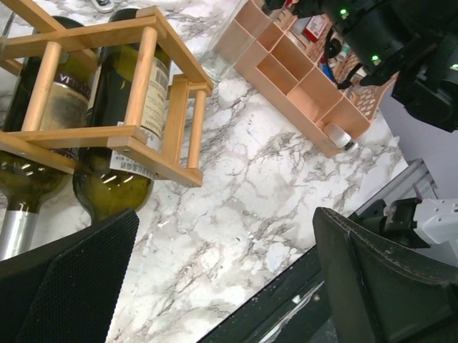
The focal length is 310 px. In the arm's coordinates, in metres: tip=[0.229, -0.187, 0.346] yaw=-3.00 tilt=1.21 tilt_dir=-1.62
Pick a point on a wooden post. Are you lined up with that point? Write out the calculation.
Wooden post: at (139, 91)
Going straight down, the gripper lands at: (123, 249)
Error right in the picture ~ -0.033 m, ignoring height (the point only appears right of the landing spot because of the viewpoint)
Error up in the picture ~ 0.112 m
Picture right, in the arm's axes = (cos(yaw), sin(yaw)) = (cos(-3.00), sin(-3.00)) = (-0.990, -0.141)
Picture up, in the arm's axes = (-sin(yaw), cos(yaw)) = (0.141, -0.990)
Move = error right * picture right + error up * picture up = -0.033 * (-0.990, -0.141) + 0.112 * (0.141, -0.990) = (0.048, -0.106) m
Goal = tip + move = (0.229, -0.187) + (0.048, -0.106) = (0.277, -0.293) m
Distance to move = sqrt(0.048**2 + (-0.106)**2) = 0.116 m
Lined up (within 0.02 m)? 0.116 >= 0.02, so no
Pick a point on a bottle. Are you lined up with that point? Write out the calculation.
Bottle: at (111, 179)
Going straight down, the gripper lands at: (123, 249)
Error right in the picture ~ -0.041 m
Error up in the picture ~ 0.051 m
Picture right, in the arm's axes = (cos(yaw), sin(yaw)) = (cos(-3.00), sin(-3.00)) = (-0.990, -0.141)
Picture up, in the arm's axes = (-sin(yaw), cos(yaw)) = (0.141, -0.990)
Move = error right * picture right + error up * picture up = -0.041 * (-0.990, -0.141) + 0.051 * (0.141, -0.990) = (0.048, -0.045) m
Goal = tip + move = (0.229, -0.187) + (0.048, -0.045) = (0.277, -0.232) m
Distance to move = sqrt(0.048**2 + (-0.045)**2) = 0.066 m
Lined up (within 0.02 m)? 0.066 >= 0.02, so no
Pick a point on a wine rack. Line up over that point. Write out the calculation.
Wine rack: at (147, 30)
Going straight down, the gripper lands at: (123, 249)
Error right in the picture ~ -0.032 m, ignoring height (the point only appears right of the landing spot because of the viewpoint)
Error up in the picture ~ 0.170 m
Picture right, in the arm's axes = (cos(yaw), sin(yaw)) = (cos(-3.00), sin(-3.00)) = (-0.990, -0.141)
Picture up, in the arm's axes = (-sin(yaw), cos(yaw)) = (0.141, -0.990)
Move = error right * picture right + error up * picture up = -0.032 * (-0.990, -0.141) + 0.170 * (0.141, -0.990) = (0.056, -0.164) m
Goal = tip + move = (0.229, -0.187) + (0.056, -0.164) = (0.285, -0.351) m
Distance to move = sqrt(0.056**2 + (-0.164)**2) = 0.173 m
Lined up before the move (within 0.02 m)? 0.173 >= 0.02, so no
